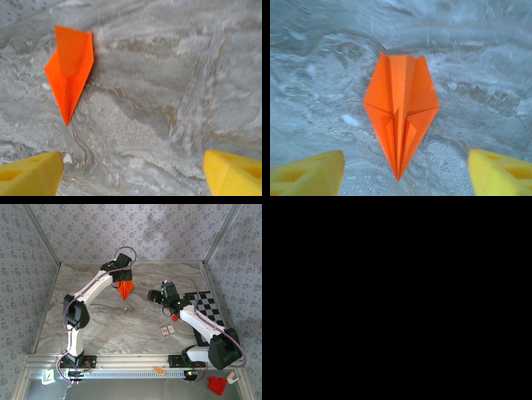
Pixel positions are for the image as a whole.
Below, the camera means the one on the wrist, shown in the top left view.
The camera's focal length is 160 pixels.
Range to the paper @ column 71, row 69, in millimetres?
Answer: about 319 mm
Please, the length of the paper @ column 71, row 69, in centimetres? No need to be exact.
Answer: about 16 cm
